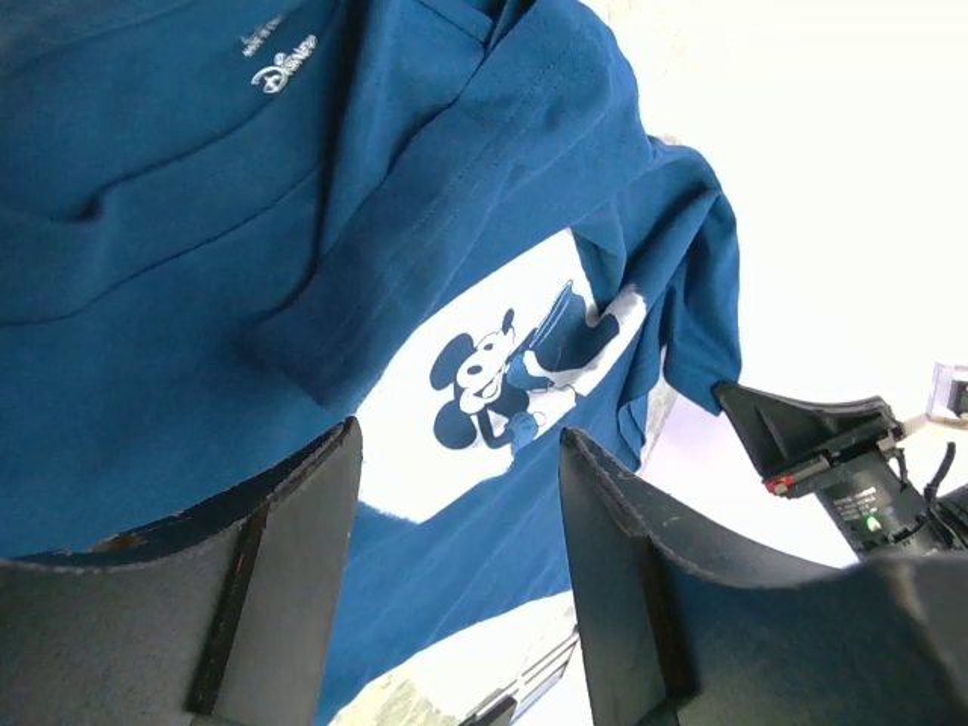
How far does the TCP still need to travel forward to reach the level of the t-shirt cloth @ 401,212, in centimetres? 6.5 centimetres
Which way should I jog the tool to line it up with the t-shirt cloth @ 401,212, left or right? Left
